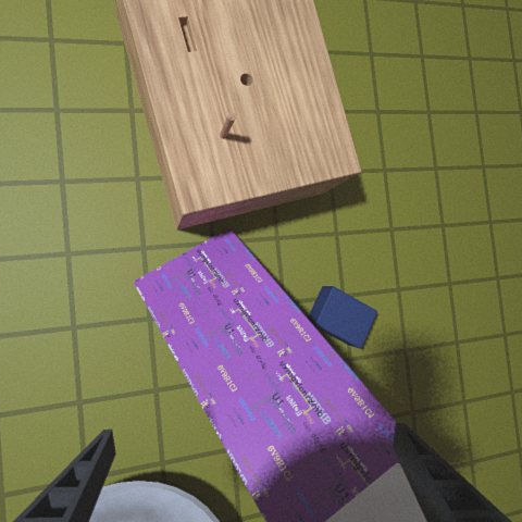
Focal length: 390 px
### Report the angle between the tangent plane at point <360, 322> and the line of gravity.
90 degrees

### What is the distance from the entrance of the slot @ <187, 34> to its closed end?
0.7 centimetres

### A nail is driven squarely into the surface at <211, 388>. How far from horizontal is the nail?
52 degrees

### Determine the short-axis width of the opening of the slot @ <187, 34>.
0.5 centimetres

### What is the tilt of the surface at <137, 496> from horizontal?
38 degrees

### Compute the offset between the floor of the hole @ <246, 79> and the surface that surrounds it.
1.0 centimetres

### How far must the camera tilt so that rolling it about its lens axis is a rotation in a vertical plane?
74 degrees

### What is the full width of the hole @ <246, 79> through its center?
0.8 centimetres

